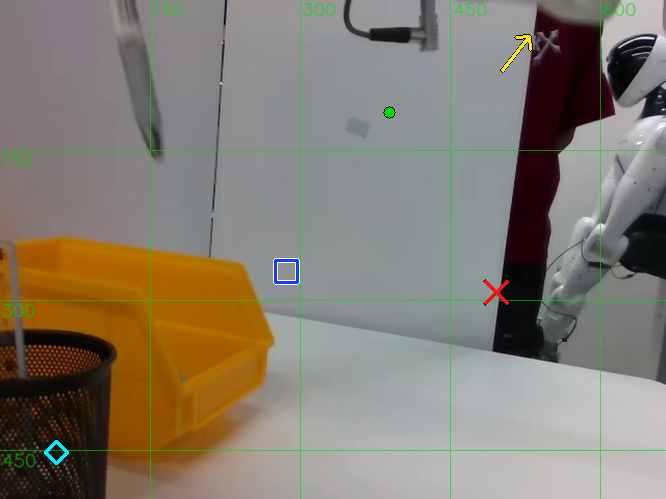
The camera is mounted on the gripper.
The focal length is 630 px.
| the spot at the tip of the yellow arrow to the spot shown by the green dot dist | 18.9 cm |
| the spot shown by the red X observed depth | 81.7 cm |
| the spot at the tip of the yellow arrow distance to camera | 77.6 cm |
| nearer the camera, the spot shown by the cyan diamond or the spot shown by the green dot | the spot shown by the cyan diamond |
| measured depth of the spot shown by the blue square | 88.1 cm |
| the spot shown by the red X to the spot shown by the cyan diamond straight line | 62.8 cm |
